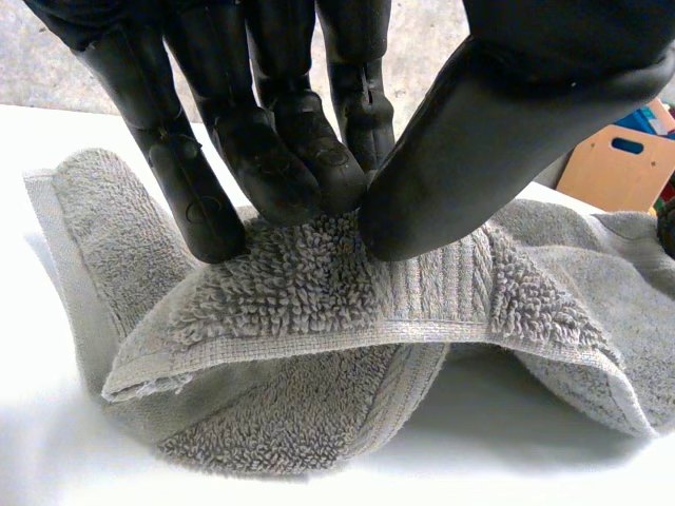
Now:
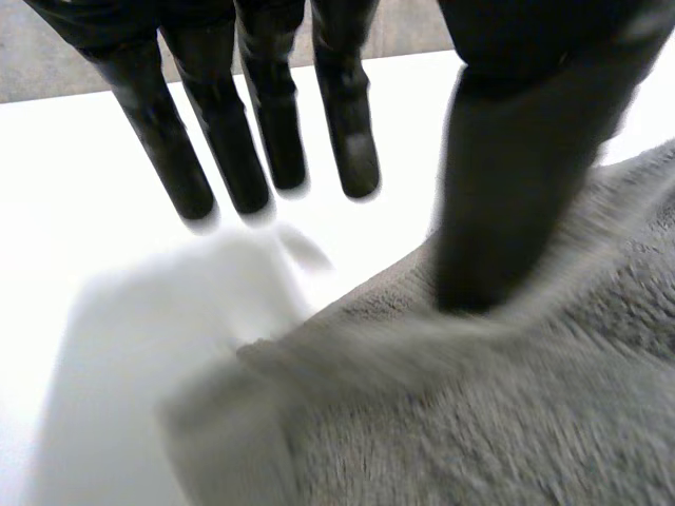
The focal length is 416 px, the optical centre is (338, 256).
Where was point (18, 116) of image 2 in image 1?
out of view
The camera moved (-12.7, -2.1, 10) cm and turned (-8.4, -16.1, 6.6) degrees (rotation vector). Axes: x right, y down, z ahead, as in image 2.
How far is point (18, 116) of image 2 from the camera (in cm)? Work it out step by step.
Match in image 1: out of view, so can't triangulate
Depth ≈ 41.0 cm
